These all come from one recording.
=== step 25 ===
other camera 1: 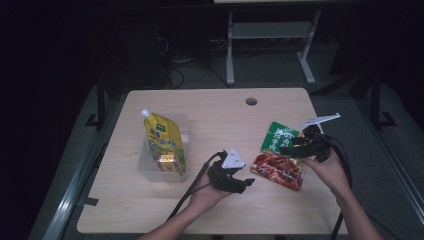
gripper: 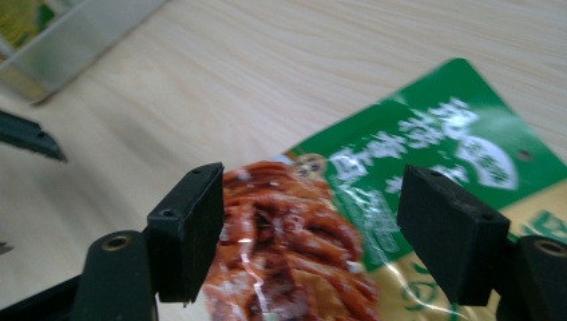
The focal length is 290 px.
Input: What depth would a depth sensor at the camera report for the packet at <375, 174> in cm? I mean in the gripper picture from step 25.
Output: 18.7
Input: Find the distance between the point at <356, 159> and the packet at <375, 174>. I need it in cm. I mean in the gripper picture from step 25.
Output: 1.6
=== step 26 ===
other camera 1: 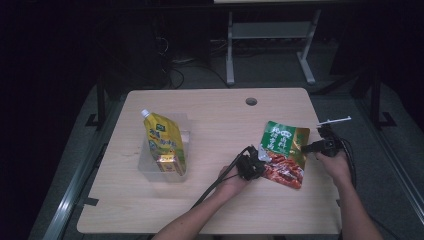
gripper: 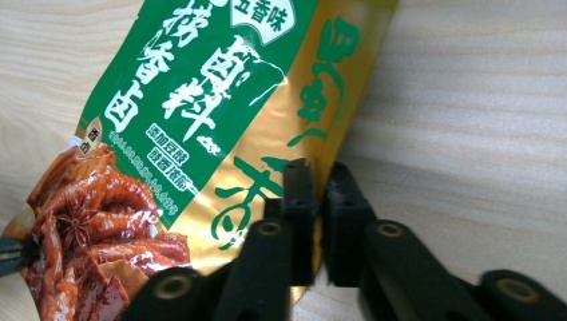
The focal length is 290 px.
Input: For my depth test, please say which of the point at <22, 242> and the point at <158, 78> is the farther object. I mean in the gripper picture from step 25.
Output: point at <158, 78>
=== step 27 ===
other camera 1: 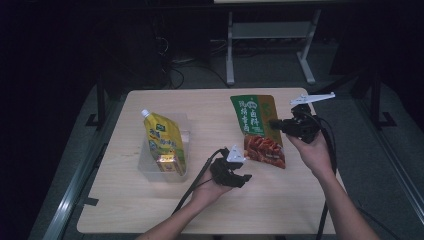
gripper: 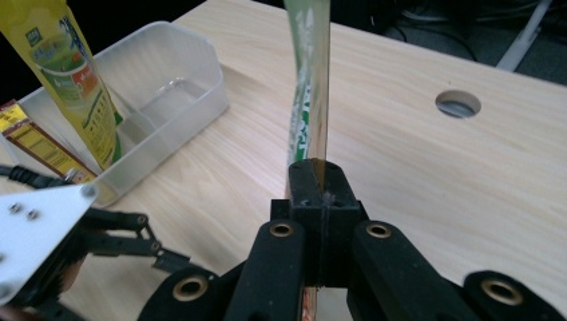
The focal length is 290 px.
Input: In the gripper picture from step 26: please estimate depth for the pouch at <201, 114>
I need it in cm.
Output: 12.6
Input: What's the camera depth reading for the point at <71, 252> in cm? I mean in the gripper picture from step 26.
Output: 14.2
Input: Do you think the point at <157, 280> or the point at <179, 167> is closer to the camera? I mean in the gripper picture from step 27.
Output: point at <157, 280>
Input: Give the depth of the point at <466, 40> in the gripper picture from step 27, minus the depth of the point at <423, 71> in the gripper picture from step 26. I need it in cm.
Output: 136.8
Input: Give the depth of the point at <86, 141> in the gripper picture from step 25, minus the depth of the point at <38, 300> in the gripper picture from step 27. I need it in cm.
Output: 10.5
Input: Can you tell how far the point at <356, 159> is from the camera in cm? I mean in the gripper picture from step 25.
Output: 19.3
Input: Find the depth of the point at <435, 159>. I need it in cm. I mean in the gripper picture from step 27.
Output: 30.7
